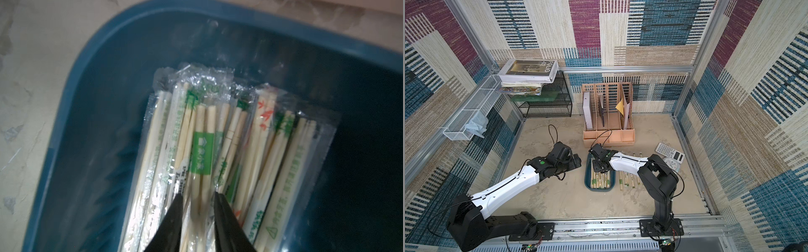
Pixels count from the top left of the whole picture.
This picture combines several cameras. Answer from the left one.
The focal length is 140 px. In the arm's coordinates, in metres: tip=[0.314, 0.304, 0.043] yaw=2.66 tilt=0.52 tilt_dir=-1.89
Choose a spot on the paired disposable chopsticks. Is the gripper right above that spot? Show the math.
Paired disposable chopsticks: at (251, 153)
Spot straight below the gripper: (200, 201)
Gap right in the picture ≈ 0.036 m
Gap up in the picture ≈ 0.032 m
Picture right, in the arm's axes = (cos(yaw), sin(yaw)) = (cos(2.66), sin(2.66)) = (-0.886, 0.463)
Picture up, in the arm's axes = (-sin(yaw), cos(yaw)) = (-0.463, -0.886)
Move = gap right × picture right + gap up × picture up = 0.036 × (-0.886, 0.463) + 0.032 × (-0.463, -0.886) = (-0.047, -0.012) m
Target = tip + move = (0.314, 0.304) + (-0.047, -0.012) = (0.267, 0.292) m
Distance to move = √((-0.047)² + (-0.012)²) = 0.049 m
Lined up (within 0.02 m)? 0.049 ≥ 0.02, so no
